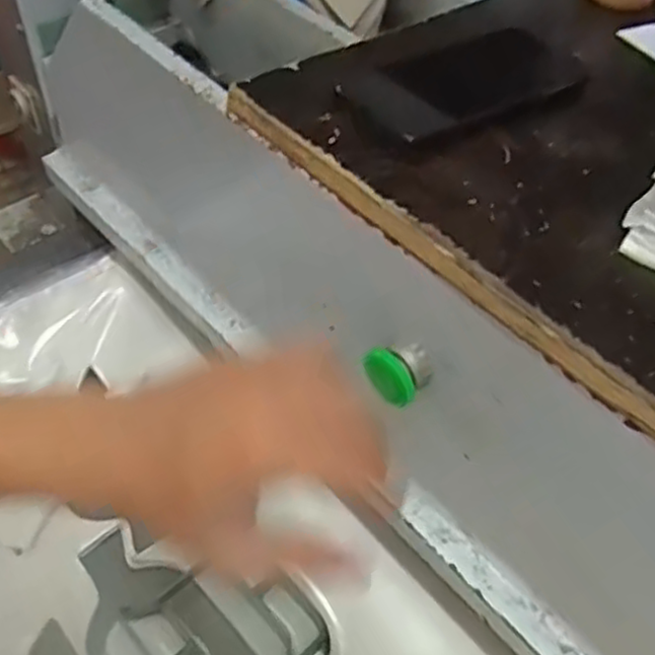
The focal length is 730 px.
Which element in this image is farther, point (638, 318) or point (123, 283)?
point (123, 283)

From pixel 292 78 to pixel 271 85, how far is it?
0.01 m

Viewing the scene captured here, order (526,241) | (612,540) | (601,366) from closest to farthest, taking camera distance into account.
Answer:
(601,366)
(526,241)
(612,540)

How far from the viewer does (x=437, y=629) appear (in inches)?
21.19

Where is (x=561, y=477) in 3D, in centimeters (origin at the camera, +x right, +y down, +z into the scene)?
(15.5, 9.9, 48.4)

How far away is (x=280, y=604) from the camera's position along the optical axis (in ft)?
1.81

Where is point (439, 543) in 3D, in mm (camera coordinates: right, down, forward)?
(76, 146, 494)

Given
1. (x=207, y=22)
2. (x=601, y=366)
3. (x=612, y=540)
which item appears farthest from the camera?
(x=207, y=22)

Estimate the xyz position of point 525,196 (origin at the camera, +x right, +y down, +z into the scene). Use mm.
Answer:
(109, -72, 402)

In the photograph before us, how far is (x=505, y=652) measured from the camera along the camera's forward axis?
476mm

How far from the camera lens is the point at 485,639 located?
487mm

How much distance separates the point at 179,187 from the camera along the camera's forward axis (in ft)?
2.39

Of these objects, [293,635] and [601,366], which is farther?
[293,635]

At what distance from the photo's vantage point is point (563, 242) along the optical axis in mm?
380

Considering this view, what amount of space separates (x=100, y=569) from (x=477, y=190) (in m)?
0.40

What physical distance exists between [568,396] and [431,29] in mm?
269

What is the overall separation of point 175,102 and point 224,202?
0.340 feet

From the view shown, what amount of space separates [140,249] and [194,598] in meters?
0.31

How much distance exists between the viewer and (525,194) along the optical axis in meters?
0.40

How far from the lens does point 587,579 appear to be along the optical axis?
18.31 inches

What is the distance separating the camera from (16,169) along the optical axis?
1.52 metres

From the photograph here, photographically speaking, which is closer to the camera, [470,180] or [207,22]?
[470,180]

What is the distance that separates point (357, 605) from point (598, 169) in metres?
0.36
